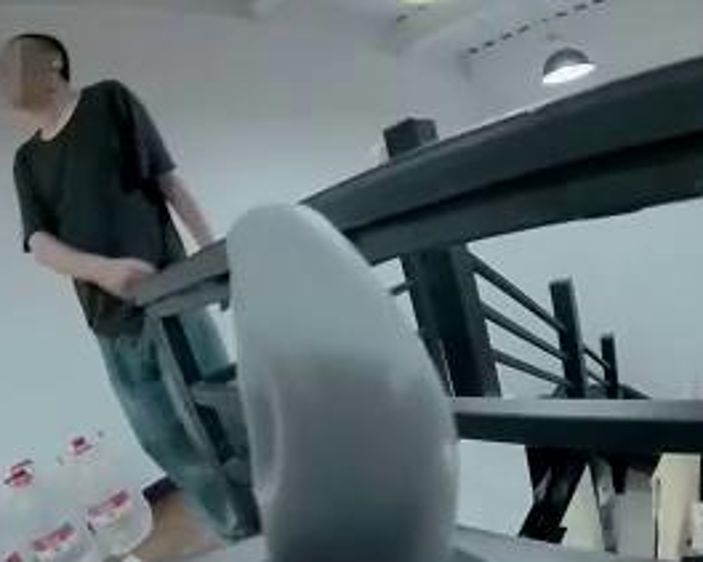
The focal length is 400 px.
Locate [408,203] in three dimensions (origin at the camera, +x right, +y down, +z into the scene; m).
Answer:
(0.042, -0.059, 0.299)

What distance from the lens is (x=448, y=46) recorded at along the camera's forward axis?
4.767 metres

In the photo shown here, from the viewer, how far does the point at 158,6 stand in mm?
2115

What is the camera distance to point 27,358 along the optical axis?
153.4cm

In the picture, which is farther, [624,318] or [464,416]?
[624,318]

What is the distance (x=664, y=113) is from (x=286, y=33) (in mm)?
3266

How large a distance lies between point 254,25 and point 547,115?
3.059 meters

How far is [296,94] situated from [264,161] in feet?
2.169

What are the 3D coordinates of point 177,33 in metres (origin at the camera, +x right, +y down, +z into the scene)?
(-1.064, -1.514, 2.210)

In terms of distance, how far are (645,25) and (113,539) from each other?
649.9 centimetres

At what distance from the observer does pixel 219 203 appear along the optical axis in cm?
234.0

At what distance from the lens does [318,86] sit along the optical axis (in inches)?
119.09

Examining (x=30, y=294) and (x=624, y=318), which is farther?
(x=624, y=318)

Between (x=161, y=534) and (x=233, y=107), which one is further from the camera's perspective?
(x=233, y=107)

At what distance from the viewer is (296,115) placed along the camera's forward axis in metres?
2.840

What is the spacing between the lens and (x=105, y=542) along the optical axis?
4.592ft

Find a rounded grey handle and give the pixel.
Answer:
(334, 432)

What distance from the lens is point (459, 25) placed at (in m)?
3.625
